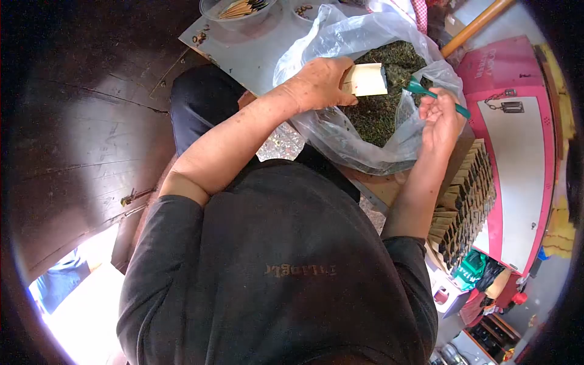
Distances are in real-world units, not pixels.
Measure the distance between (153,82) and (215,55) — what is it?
25.2cm

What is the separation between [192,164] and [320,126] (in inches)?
7.59

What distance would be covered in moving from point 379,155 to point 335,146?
0.084m

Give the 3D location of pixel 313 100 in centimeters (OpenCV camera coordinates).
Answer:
(2.1, -10.5, 22.7)

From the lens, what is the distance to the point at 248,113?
22.3 cm

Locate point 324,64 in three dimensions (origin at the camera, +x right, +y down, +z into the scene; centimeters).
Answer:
(3.8, -16.0, 22.0)

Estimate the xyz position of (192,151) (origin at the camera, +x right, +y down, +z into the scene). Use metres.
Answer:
(-0.141, -0.039, 0.221)

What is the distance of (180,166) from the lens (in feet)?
0.720

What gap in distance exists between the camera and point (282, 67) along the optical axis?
26.4cm

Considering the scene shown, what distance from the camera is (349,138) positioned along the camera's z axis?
287mm

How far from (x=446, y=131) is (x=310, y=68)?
0.214m

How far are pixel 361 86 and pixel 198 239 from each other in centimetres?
29.9

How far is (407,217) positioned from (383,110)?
0.226 m

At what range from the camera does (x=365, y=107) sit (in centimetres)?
33.6

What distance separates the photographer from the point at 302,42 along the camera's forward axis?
0.246 metres

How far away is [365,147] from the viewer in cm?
29.0

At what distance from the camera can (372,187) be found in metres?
0.393

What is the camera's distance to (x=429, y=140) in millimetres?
234
